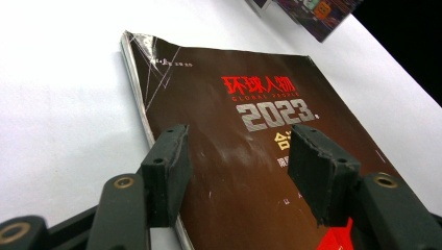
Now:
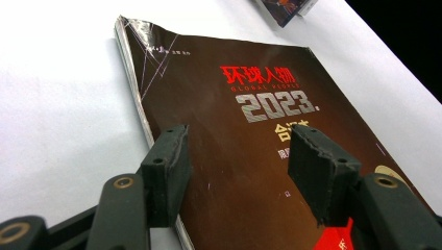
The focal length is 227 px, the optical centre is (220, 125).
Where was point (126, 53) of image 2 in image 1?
[131, 66]
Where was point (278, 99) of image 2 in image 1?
[278, 108]
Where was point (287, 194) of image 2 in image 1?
[286, 201]
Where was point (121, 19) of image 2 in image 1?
[126, 34]
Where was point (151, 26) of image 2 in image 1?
[155, 40]
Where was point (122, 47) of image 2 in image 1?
[127, 60]
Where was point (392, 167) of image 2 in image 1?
[392, 174]
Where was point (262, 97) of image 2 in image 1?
[262, 106]
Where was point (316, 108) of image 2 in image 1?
[316, 117]
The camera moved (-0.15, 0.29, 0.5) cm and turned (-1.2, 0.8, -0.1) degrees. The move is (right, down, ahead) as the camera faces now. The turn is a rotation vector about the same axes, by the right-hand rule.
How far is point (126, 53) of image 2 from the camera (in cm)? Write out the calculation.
Match in image 1: (131, 66)
Lens distortion: small
Without the rotation = (131, 66) rotated by (1.2, -0.8, 0.1) degrees = (127, 60)
Parallax in y = 60 - 53 = 7 px, too small to triangulate
Estimated depth ≈ 12.6 cm
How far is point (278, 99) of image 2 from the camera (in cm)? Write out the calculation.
Match in image 1: (278, 108)
Lens distortion: small
Without the rotation = (278, 108) rotated by (1.2, -0.8, 0.1) degrees = (275, 103)
Parallax in y = 103 - 99 = 4 px, too small to triangulate
Estimated depth ≈ 18.1 cm
